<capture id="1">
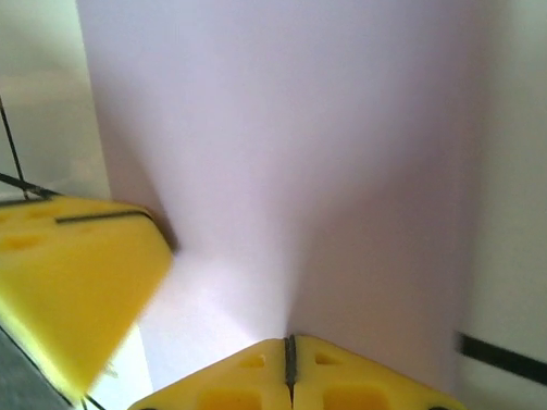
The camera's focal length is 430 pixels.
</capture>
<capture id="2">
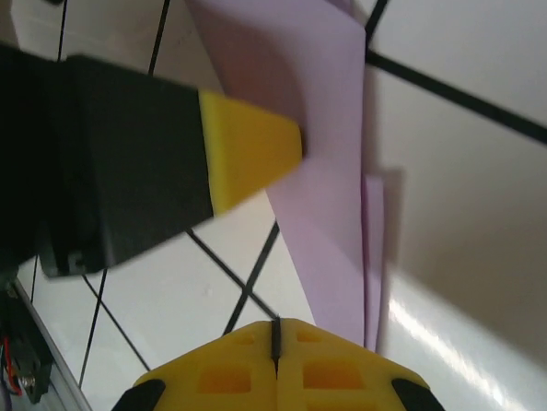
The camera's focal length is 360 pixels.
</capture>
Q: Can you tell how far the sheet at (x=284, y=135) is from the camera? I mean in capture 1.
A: 3 inches
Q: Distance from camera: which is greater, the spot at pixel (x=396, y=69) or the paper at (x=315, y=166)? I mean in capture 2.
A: the paper at (x=315, y=166)
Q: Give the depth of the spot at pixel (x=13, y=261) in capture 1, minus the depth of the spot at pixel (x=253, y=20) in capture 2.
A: -2 inches
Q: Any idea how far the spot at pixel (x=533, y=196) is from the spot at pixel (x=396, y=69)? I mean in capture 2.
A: 2 inches
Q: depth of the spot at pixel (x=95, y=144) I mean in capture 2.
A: 4 inches
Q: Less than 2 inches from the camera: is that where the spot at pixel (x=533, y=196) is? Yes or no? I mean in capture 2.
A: no
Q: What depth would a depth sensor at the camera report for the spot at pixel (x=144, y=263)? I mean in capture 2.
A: 8 inches
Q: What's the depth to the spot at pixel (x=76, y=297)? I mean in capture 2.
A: 10 inches
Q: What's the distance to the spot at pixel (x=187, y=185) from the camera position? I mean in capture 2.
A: 4 inches
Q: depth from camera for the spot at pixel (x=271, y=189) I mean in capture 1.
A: 3 inches
